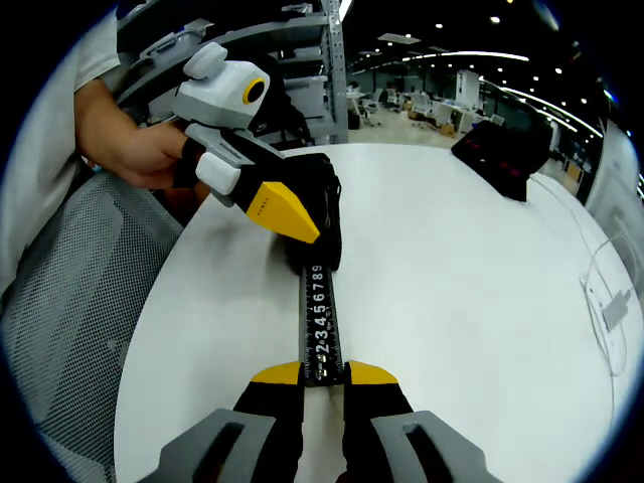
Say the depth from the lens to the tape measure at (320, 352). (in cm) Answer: 11.3 cm
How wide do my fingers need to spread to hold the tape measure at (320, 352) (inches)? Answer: 0.8 in
